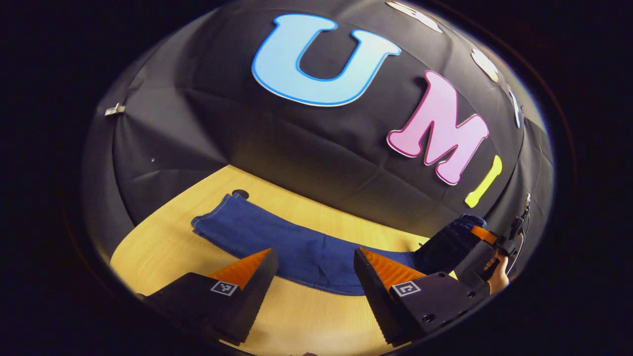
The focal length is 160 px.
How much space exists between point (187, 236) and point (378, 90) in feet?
1.899

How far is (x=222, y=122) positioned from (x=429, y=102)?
0.612 metres

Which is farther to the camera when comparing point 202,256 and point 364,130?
point 364,130

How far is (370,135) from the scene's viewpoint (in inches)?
14.96

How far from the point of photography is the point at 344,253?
377 millimetres

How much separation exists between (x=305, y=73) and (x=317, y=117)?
0.133 meters

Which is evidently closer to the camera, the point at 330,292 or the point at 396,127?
the point at 330,292

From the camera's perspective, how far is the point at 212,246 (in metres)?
0.252

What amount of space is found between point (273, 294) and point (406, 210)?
0.548 m

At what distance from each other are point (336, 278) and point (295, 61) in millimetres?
572

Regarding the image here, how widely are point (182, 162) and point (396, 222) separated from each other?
909mm

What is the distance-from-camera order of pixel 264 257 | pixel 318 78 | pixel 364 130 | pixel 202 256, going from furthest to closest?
1. pixel 364 130
2. pixel 318 78
3. pixel 202 256
4. pixel 264 257

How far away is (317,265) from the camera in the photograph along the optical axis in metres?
0.316

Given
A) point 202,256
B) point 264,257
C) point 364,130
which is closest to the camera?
point 264,257

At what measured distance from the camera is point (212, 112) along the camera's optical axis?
1.231 feet

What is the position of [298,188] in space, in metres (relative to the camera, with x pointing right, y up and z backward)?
(-0.060, -0.029, -0.549)

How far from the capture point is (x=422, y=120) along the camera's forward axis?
0.328 meters

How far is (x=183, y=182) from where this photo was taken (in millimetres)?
463

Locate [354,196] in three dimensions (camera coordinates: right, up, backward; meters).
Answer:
(0.132, -0.059, -0.526)

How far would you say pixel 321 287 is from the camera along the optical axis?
258 mm

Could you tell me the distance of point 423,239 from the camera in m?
0.615

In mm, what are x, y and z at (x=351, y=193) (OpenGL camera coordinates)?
(120, -48, -519)

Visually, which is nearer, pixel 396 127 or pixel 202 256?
pixel 202 256
